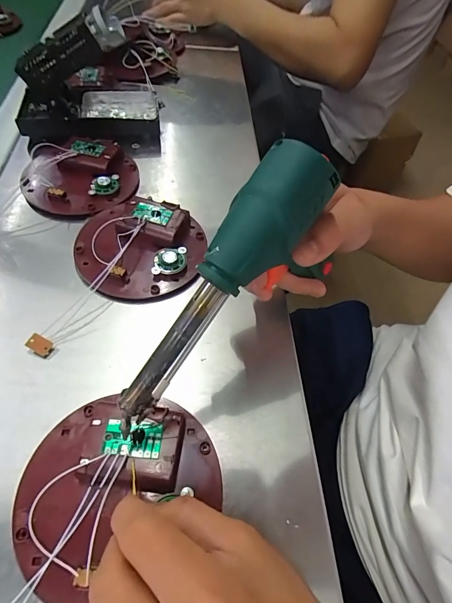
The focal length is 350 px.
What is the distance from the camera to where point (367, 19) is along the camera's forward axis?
21.21 inches

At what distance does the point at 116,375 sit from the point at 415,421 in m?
0.24

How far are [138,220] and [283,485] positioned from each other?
1.107 ft

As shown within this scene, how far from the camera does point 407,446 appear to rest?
278 millimetres

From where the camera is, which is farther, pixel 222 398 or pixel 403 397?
pixel 222 398

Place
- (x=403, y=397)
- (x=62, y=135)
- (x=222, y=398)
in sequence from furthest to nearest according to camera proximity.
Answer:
(x=62, y=135) → (x=222, y=398) → (x=403, y=397)

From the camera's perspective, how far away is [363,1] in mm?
525

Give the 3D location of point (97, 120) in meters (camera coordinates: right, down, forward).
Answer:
(-0.154, -0.216, 0.416)

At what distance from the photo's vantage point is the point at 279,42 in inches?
24.72

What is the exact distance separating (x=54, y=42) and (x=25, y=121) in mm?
91

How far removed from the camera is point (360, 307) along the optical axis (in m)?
0.43

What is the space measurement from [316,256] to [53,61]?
1.289 ft

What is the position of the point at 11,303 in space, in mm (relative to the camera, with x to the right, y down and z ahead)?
(-176, 1, 286)

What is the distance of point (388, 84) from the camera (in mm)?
719

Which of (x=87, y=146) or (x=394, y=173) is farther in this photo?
(x=394, y=173)

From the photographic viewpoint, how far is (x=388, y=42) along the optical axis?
0.64 meters

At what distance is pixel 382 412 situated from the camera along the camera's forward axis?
327 mm

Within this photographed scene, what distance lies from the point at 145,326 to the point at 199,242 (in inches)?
4.04

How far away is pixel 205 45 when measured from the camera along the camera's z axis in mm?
639

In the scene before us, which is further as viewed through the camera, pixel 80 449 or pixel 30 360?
pixel 30 360

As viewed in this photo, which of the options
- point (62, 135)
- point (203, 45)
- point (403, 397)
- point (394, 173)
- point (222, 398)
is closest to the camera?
point (403, 397)

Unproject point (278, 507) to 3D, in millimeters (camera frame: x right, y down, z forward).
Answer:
(59, 231, 391)

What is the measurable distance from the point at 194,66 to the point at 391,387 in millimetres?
606
